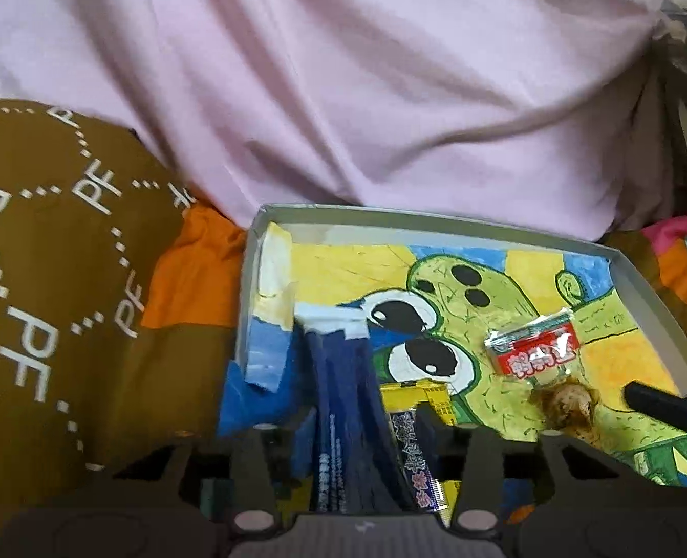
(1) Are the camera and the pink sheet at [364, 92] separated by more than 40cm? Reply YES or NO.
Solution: NO
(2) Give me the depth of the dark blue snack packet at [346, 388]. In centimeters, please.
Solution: 13.4cm
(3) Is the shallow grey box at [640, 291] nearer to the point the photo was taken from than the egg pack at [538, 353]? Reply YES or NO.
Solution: NO
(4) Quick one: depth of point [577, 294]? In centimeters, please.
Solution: 29.1cm
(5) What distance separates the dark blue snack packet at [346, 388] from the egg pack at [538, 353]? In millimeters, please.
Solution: 147mm
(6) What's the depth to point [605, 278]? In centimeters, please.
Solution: 31.1cm
